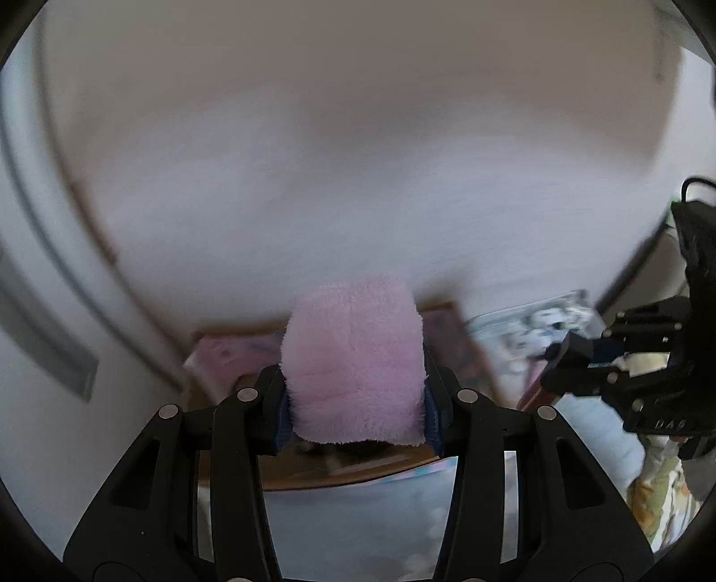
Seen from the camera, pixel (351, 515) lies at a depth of 25.6 centimetres.
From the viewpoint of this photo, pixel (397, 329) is 10.0 centimetres away.
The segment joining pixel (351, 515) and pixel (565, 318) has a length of 48.6 centimetres.
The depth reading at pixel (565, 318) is 41.3 centimetres.
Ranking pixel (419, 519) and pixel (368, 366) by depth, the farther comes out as pixel (419, 519).
